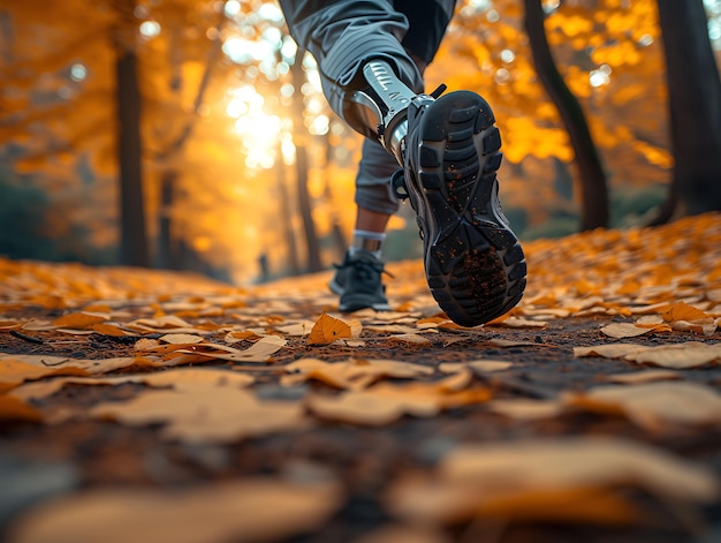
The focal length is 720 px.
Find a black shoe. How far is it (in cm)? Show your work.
Position in the image: (461, 206)
Opposite edges: (440, 98), (484, 322)
Size in pixels = √((484 − 440)² + (322 − 98)²) = 228 px
True size ≈ 27.0 cm
Depth = focal length × true size ÷ size in pixels = 720 × 27.0 ÷ 228 = 85.3 cm
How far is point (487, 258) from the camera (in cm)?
85.6
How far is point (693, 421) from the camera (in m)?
0.537
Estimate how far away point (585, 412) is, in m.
0.564
